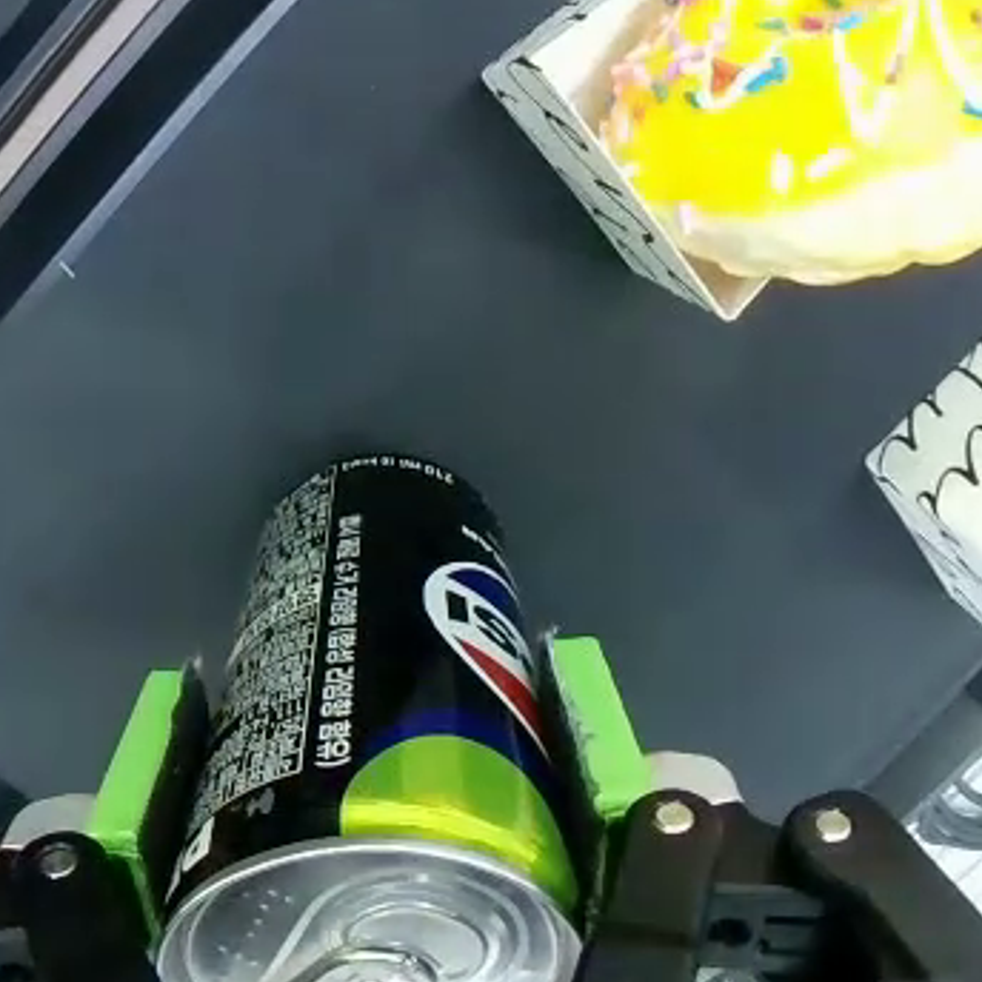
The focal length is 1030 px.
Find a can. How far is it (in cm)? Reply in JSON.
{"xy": [372, 894], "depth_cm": 9.6}
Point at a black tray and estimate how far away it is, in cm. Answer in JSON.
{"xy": [289, 252], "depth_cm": 20.2}
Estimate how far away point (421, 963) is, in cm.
9.9
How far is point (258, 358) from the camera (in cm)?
20.8
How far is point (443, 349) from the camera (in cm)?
20.8
